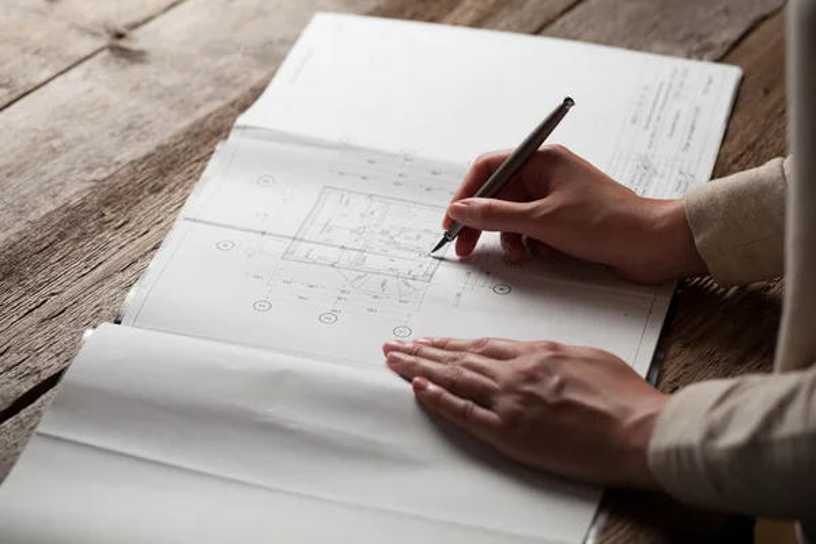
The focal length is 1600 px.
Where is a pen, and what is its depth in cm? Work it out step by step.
Pixel: (513, 165)
Edges: (433, 252), (571, 99)
Size in pixels = √((571 − 433)² + (252 − 99)²) = 206 px
Actual size ≈ 13.5 cm
Depth = focal length × actual size / size in pixels = 1600 × 13.5 / 206 = 104.9 cm
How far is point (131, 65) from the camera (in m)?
1.236
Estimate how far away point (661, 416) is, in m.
0.878
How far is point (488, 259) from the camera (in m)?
1.043
